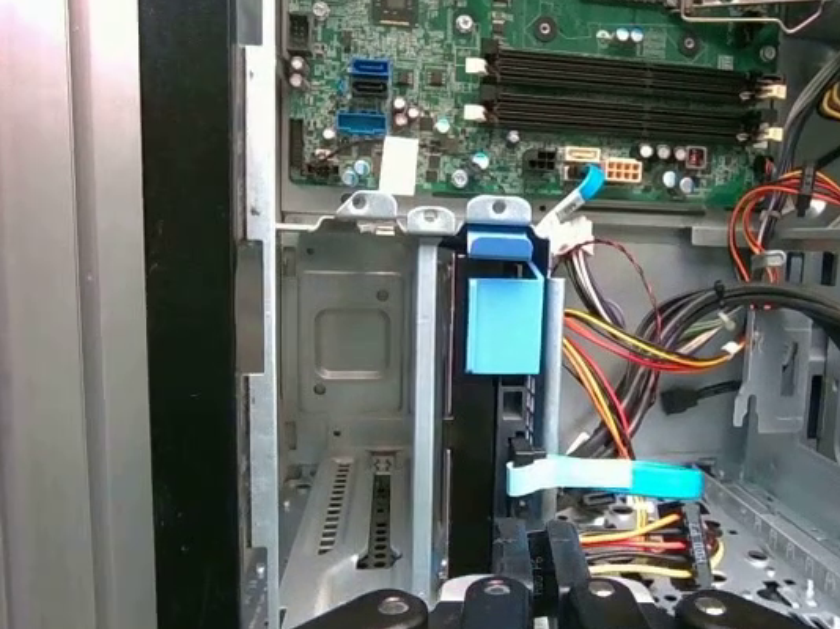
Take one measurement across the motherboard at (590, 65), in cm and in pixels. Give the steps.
Real span ≈ 24.5 cm
Endpoints: (287, 65), (774, 65)
Span in pixels = 774 - 287 = 487 px
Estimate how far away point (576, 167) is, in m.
0.305
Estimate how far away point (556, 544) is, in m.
0.136
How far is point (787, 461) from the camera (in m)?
0.316
